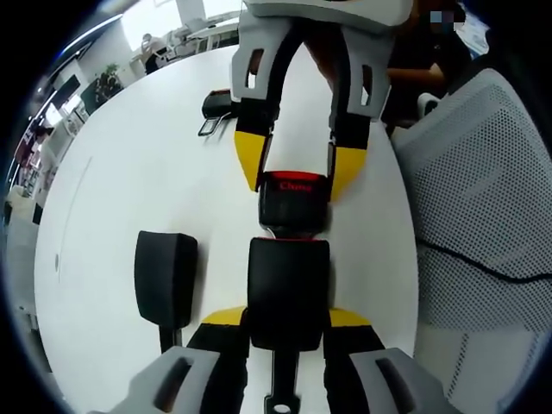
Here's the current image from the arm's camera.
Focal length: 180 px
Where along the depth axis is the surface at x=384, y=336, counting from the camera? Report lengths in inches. I'd say 4.4 in.
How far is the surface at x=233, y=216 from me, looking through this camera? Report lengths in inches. It's 5.9 in away.
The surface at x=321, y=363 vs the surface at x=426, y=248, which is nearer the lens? The surface at x=321, y=363 sits closer.
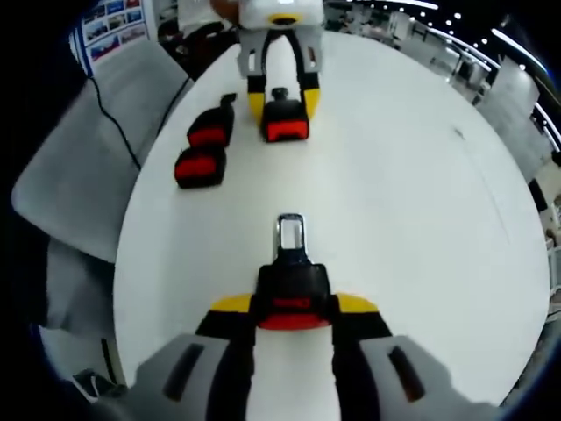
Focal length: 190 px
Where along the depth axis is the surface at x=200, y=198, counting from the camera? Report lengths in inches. I'd say 6.8 in.
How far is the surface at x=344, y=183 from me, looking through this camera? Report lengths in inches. It's 7.1 in away.
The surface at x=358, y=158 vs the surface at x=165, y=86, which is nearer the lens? The surface at x=358, y=158 sits closer.
